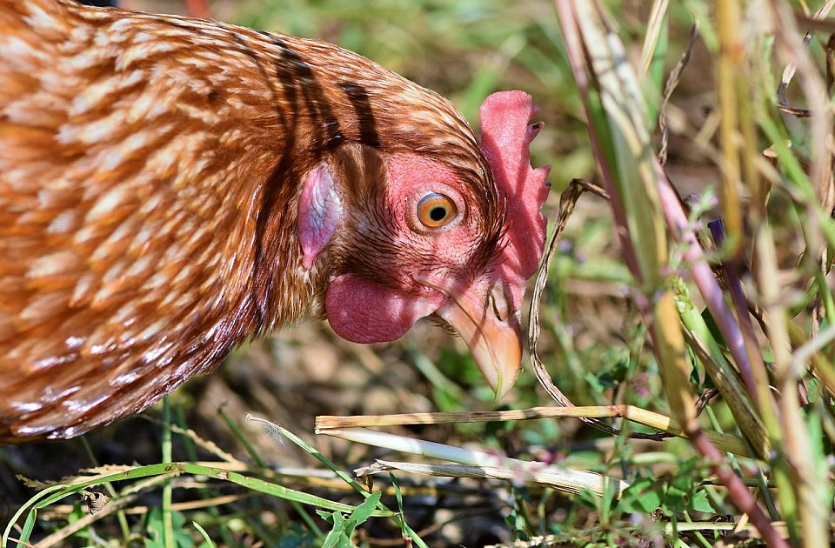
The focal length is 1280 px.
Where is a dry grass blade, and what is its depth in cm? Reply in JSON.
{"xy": [531, 412], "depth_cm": 29.9}
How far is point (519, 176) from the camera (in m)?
0.34
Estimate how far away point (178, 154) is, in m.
0.29
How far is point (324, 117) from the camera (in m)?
0.32
